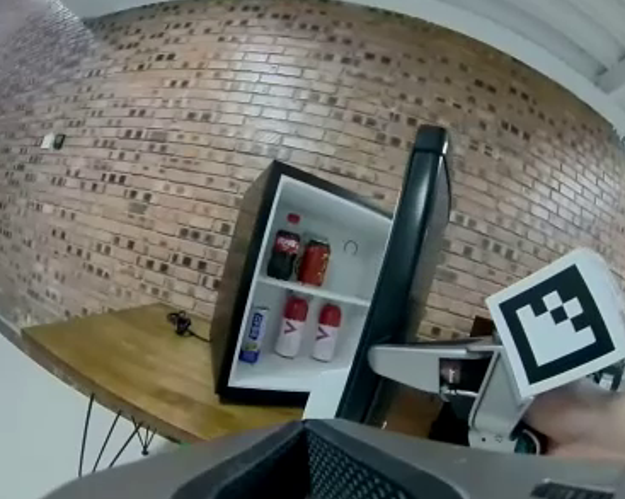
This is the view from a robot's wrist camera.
- Checking: how far is the fridge located at (x=302, y=302) from my camera right now? Measure in inches.
- ~26.9 inches
- What's the depth of point (x=80, y=131) in this frame? Measure in inches.
- ~45.4 inches
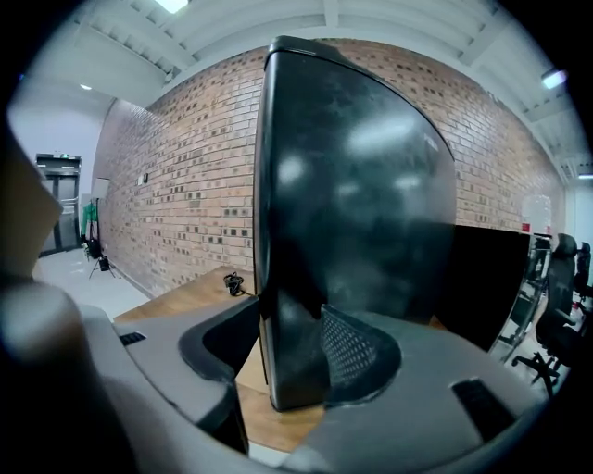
- Checking: how far is point (x=219, y=188) from my camera right now? Measure in inches.
- ~31.7 inches
- What's the depth of point (x=177, y=257) in this frame? Measure in inches.
- ~37.8 inches
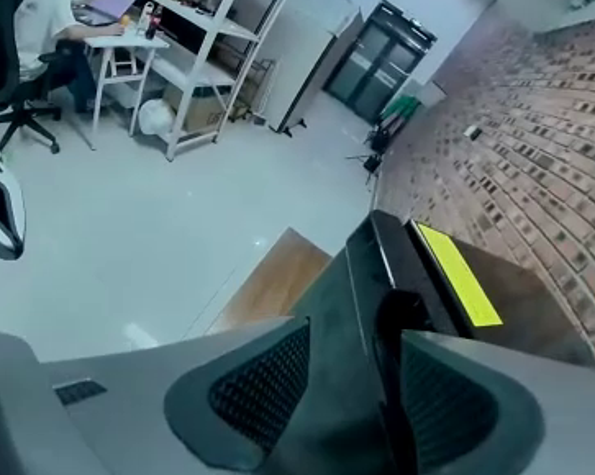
- Checking: how far is point (x=577, y=253) from my camera right now? Measure in inches.
- ~15.8 inches
- What's the depth of point (x=554, y=182) in this frame? Measure in inches.
- ~21.8 inches
